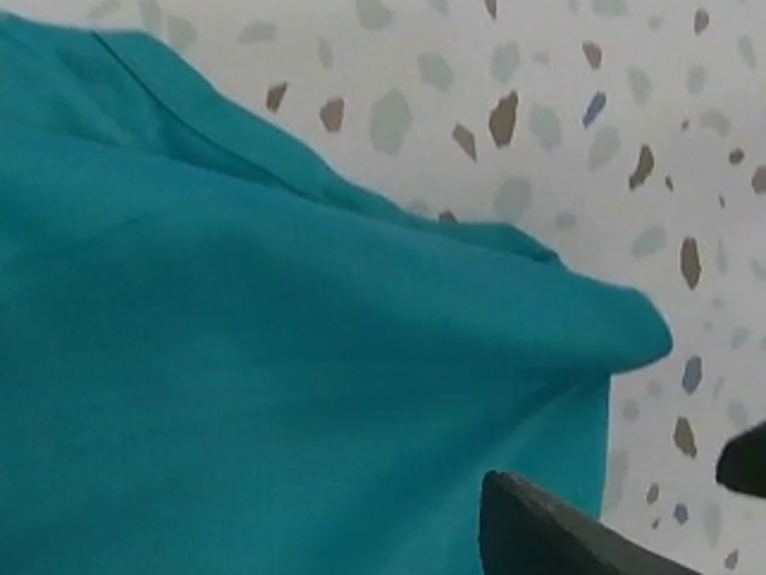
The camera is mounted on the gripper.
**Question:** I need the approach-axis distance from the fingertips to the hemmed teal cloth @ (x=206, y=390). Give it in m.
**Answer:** 0.064 m.

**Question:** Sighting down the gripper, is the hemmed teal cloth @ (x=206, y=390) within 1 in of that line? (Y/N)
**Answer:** N.

